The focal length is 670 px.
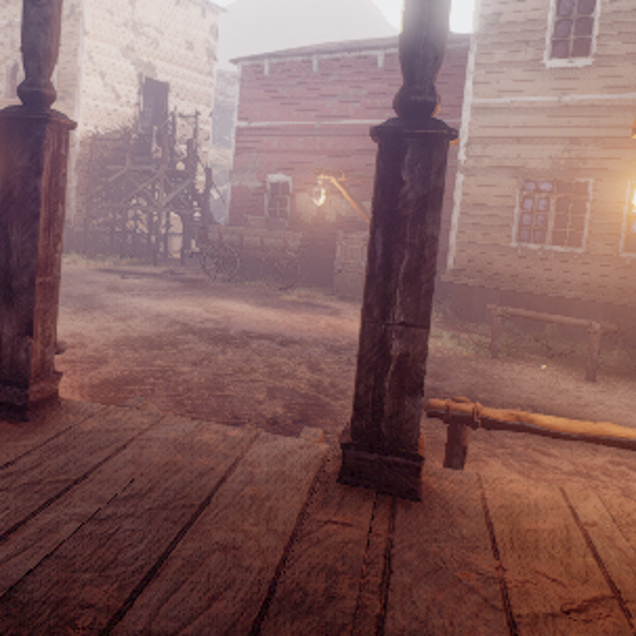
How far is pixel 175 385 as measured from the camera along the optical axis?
817 centimetres

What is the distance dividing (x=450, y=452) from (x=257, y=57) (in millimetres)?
18551

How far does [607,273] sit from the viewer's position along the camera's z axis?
1482cm

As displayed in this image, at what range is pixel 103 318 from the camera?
12.0 meters

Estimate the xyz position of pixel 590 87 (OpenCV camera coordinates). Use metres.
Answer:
(5.42, -4.81, 14.54)

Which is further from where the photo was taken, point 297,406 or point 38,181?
point 297,406

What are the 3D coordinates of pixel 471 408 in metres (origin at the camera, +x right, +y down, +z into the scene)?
(1.06, 0.63, 5.32)

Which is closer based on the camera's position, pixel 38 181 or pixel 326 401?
pixel 38 181

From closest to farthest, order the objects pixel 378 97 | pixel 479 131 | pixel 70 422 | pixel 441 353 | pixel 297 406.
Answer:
pixel 70 422 → pixel 297 406 → pixel 441 353 → pixel 479 131 → pixel 378 97

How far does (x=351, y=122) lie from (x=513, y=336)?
357 inches

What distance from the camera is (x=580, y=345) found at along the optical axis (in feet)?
45.1

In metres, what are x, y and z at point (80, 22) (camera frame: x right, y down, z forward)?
(-8.63, -10.81, 22.41)

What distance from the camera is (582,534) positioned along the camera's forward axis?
10.2ft

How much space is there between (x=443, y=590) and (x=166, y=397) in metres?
5.57

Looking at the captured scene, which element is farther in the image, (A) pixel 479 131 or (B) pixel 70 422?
(A) pixel 479 131

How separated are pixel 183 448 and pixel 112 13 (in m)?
24.6

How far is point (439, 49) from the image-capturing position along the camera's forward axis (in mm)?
3023

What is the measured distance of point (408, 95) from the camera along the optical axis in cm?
304

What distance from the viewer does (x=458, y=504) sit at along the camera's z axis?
127 inches

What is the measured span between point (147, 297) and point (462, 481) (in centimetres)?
1249

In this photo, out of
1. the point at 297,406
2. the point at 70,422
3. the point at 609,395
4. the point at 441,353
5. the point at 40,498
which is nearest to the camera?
the point at 40,498

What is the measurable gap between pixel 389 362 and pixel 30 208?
1984 millimetres

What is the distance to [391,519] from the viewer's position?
9.79 ft
